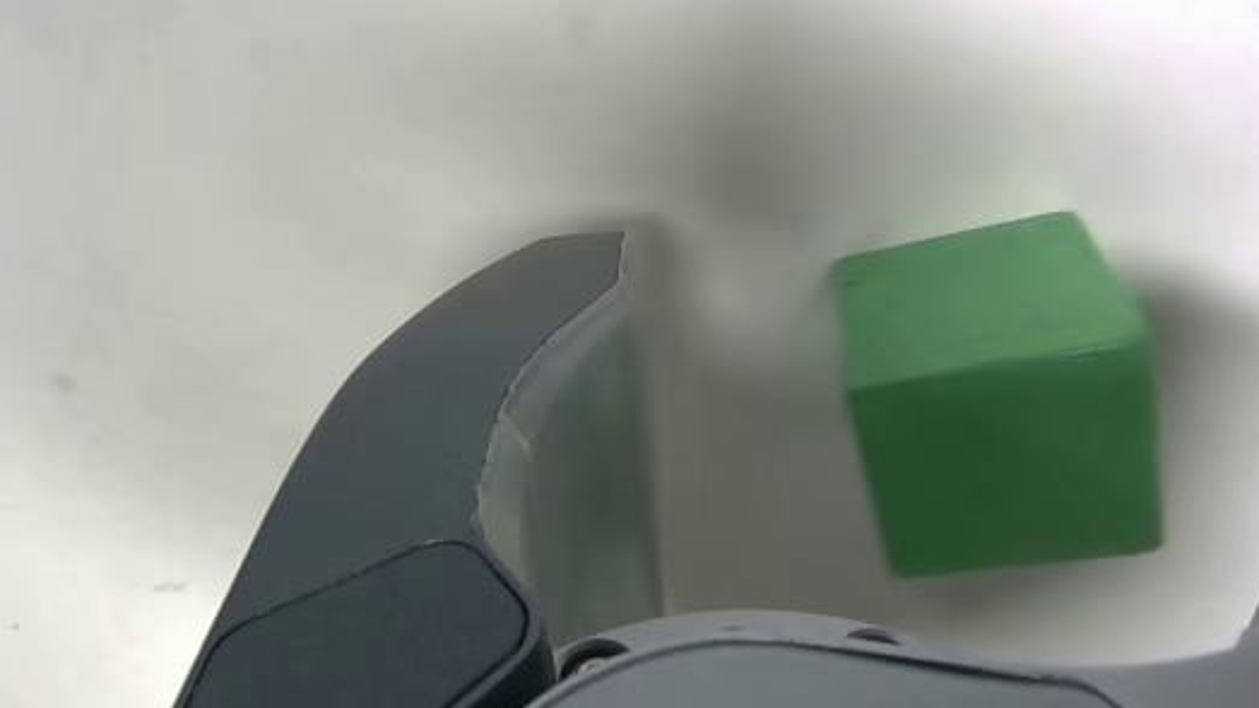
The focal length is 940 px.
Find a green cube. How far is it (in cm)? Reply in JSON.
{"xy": [997, 391], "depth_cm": 12.7}
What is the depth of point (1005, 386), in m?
0.126
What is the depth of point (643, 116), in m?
0.157
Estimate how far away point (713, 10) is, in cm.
14.6
